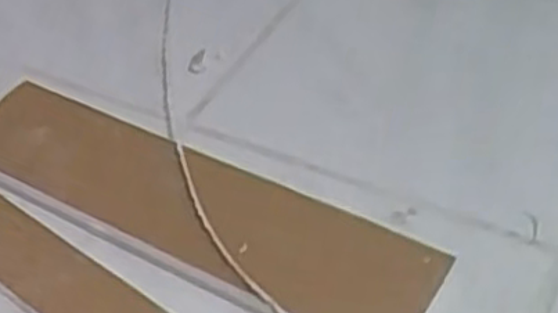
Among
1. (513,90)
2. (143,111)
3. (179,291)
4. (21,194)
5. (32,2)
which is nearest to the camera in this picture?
(179,291)

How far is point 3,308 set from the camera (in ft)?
1.936

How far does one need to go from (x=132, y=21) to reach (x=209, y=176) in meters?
0.591

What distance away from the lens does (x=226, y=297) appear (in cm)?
58.8

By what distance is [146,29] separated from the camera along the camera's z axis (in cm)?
114.2

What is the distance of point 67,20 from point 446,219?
2.620 ft

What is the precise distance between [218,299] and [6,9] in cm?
86.9

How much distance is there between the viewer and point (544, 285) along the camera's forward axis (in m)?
0.598

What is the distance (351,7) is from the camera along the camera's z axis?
787 mm

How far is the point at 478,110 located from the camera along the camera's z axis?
3.040 feet

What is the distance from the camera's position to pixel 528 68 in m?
0.951

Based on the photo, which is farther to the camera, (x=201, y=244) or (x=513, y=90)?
(x=513, y=90)

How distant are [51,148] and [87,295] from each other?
0.491 feet

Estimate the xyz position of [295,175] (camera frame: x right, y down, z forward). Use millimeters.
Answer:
(12, 14, 674)

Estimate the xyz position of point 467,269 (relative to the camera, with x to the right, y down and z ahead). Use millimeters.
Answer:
(125, 75, 606)

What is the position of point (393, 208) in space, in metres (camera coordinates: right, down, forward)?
(0.083, 0.038, 0.655)

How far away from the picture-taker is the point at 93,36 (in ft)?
4.015

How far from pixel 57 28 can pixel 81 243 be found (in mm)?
688

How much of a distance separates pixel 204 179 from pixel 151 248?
0.252ft

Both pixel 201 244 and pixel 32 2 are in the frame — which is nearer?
pixel 201 244

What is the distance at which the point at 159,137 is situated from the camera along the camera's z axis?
2.274 feet

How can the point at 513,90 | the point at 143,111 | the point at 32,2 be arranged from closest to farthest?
the point at 143,111
the point at 513,90
the point at 32,2
